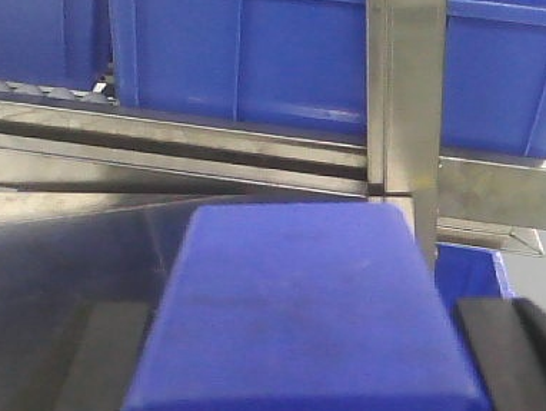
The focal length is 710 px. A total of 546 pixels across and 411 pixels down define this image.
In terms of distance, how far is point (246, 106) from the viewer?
69.4 centimetres

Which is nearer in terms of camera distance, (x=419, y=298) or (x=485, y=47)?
(x=419, y=298)

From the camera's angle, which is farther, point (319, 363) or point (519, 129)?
point (519, 129)

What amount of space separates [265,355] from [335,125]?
61.6 centimetres

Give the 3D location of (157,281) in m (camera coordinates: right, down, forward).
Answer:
(-0.088, 0.057, 0.552)

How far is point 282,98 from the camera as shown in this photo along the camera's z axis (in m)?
0.69

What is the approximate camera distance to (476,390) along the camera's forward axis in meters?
0.08

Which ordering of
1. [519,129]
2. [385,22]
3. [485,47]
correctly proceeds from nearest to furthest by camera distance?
[385,22] → [485,47] → [519,129]

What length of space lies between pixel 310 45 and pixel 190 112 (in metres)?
0.14

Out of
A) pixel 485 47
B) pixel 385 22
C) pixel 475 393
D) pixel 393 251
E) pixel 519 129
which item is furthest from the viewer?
pixel 519 129

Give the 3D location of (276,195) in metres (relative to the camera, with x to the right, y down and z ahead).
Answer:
(0.003, -0.009, 0.657)

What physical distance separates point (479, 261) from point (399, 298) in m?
1.16

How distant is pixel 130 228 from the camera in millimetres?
620

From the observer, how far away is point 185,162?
682 millimetres

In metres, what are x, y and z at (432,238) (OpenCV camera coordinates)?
(0.147, 0.030, 0.651)

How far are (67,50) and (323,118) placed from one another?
281mm

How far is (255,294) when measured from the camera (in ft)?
0.33

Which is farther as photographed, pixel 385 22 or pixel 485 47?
pixel 485 47

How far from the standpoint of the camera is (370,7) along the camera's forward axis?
0.56 meters

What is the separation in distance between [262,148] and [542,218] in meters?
0.28

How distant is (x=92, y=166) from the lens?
680 mm

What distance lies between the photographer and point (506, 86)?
2.131 feet

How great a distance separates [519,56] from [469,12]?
0.07 m
